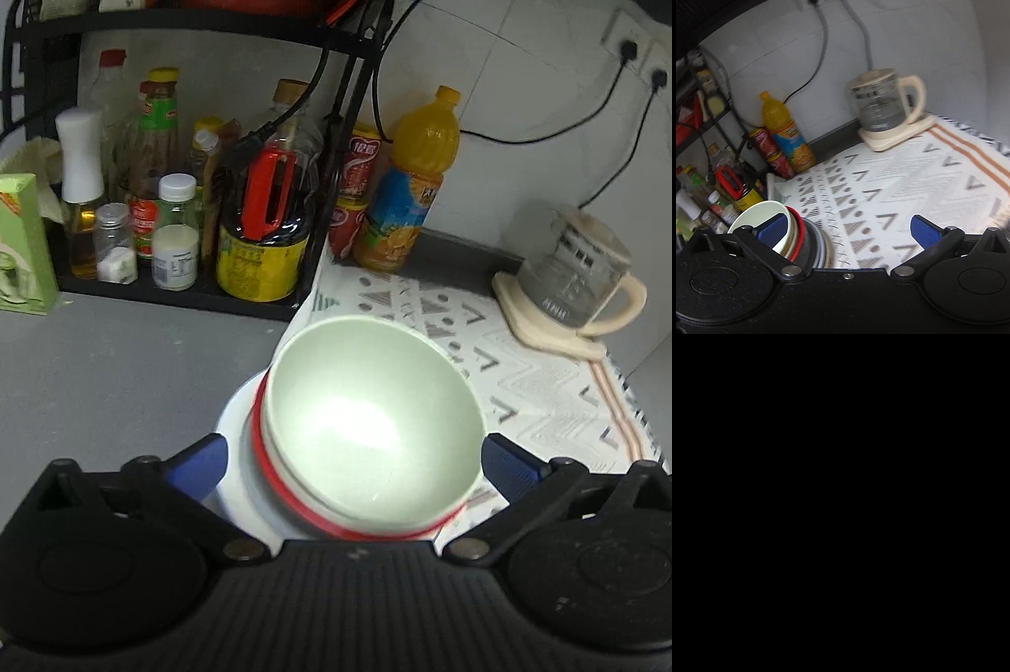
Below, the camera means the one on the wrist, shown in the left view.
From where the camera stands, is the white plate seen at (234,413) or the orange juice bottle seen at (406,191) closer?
The white plate
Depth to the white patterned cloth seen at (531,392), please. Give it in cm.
About 47.5 centimetres
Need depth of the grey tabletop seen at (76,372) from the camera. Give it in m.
About 0.330 metres
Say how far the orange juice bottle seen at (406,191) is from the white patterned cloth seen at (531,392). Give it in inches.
About 12.4 inches
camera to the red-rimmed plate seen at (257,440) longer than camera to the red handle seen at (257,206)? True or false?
False
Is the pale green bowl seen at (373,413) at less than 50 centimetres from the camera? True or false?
True
